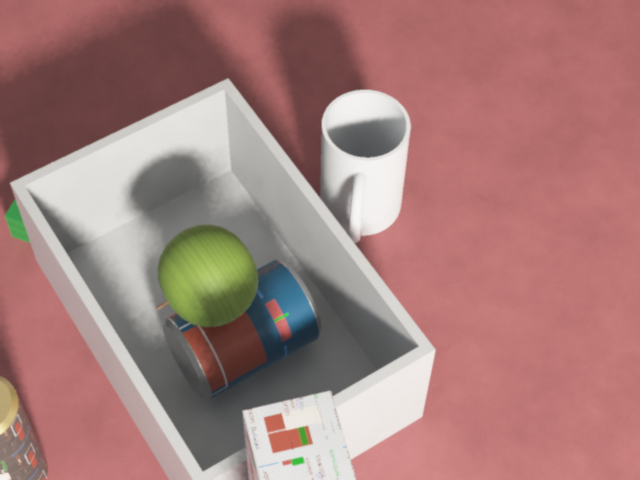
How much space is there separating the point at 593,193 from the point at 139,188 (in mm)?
408

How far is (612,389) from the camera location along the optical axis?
1.053m

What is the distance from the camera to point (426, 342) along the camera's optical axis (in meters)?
0.939

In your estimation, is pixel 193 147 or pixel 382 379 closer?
pixel 382 379

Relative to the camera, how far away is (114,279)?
109.9 centimetres

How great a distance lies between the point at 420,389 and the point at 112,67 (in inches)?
18.22

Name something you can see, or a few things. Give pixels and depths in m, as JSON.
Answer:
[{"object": "can", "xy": [247, 336], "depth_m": 0.996}]

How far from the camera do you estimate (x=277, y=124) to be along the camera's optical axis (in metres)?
1.193

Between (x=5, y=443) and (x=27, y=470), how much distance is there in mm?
61

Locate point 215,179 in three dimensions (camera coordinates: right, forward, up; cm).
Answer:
(-9.5, 115.5, 5.5)

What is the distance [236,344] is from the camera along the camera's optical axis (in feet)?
3.259

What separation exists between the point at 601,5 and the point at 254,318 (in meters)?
0.525

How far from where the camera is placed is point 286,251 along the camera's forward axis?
1.116 m

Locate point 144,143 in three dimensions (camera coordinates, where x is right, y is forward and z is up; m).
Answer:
(-0.145, 1.055, 0.080)

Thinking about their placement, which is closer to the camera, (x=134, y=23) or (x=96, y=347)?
(x=96, y=347)

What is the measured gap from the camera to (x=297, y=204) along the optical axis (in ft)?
3.395

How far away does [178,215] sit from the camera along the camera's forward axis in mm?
1134

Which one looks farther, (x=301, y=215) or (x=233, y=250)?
(x=301, y=215)
